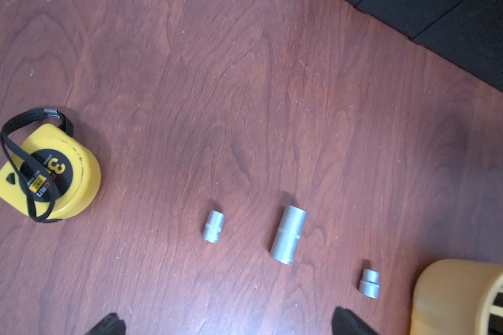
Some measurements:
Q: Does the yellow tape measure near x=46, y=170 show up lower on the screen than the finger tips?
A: No.
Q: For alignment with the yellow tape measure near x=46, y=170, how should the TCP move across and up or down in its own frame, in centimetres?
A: 12.1 centimetres left and 3.4 centimetres up to line up with the yellow tape measure near x=46, y=170.
